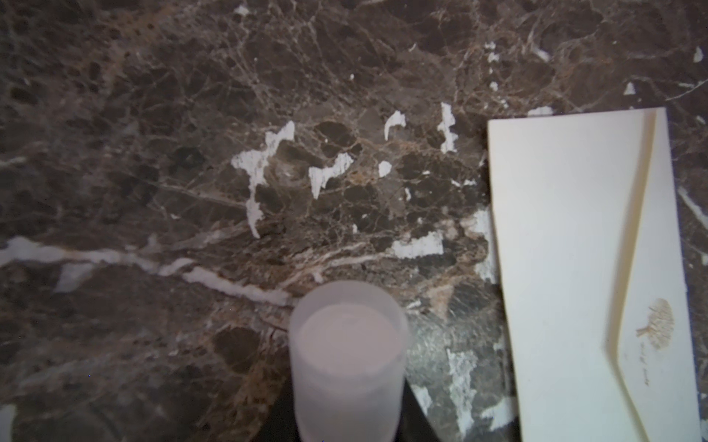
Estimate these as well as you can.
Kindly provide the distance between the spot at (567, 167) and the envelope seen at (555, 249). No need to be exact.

approximately 36 millimeters

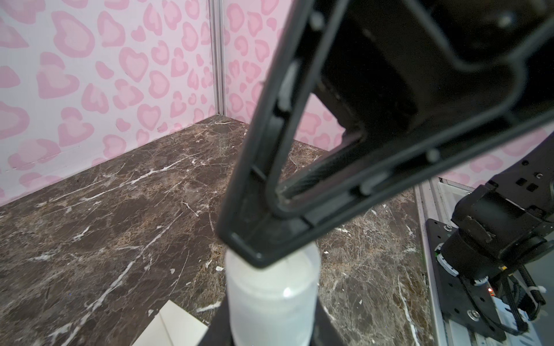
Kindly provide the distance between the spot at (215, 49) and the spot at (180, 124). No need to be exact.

approximately 283 millimeters

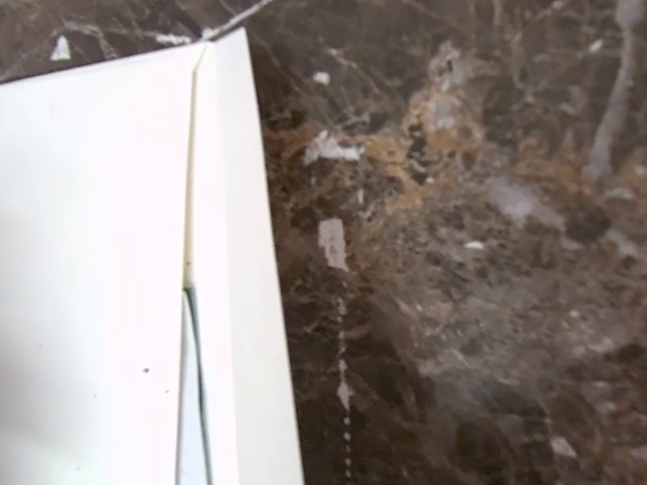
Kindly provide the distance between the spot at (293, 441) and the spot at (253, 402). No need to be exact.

approximately 13 millimeters

